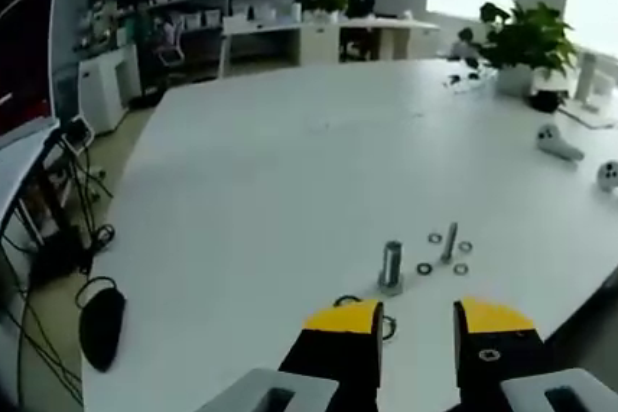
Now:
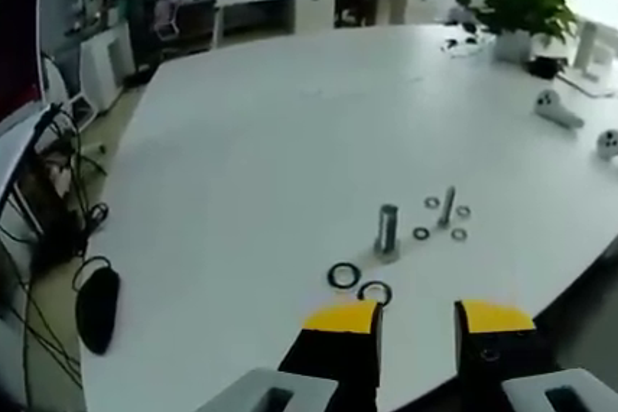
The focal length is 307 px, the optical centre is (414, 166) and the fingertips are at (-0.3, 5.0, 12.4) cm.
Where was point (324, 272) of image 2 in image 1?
[329, 303]
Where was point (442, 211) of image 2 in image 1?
[445, 247]
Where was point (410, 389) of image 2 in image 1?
out of view
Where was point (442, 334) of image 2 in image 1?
[444, 359]
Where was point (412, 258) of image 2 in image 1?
[415, 292]
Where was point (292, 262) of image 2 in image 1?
[297, 293]
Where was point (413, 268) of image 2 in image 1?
[417, 301]
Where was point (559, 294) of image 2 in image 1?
[561, 324]
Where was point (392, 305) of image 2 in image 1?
[396, 337]
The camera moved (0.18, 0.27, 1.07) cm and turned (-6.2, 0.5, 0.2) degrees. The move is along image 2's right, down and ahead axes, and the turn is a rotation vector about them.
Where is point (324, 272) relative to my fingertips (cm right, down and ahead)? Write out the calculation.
Match in image 1: (329, 303)
Lens distortion: too large to triangulate
Depth ~ 30.3 cm
Right of the camera ~ -9.6 cm
Down from the camera ~ 11.2 cm
From the fingertips = (right, down, depth) - fingertips = (-9.6, 11.2, 30.3) - (-0.3, 5.0, 12.4) = (-9.3, 6.2, 17.9) cm
Would the fingertips close on that exact spot? no
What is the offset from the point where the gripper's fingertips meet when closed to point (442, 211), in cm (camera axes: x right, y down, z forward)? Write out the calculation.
Match in image 1: (445, 247)
Lens distortion: small
Corrected for the turn = (445, 247) rotated by (6.2, -0.5, -0.2) degrees = (442, 212)
Shift in y = 212 - 211 = 1 px, too small to triangulate
Depth ~ 36.4 cm
Right of the camera = (x - centre x) * depth / focal length = (442 - 414) * 36.4 / 307 = 3.3 cm
Down from the camera = (y - centre y) * depth / focal length = (211 - 166) * 36.4 / 307 = 5.3 cm
From the fingertips = (right, down, depth) - fingertips = (3.3, 5.3, 36.4) - (-0.3, 5.0, 12.4) = (3.6, 0.3, 24.0) cm
Would the fingertips close on that exact spot? no
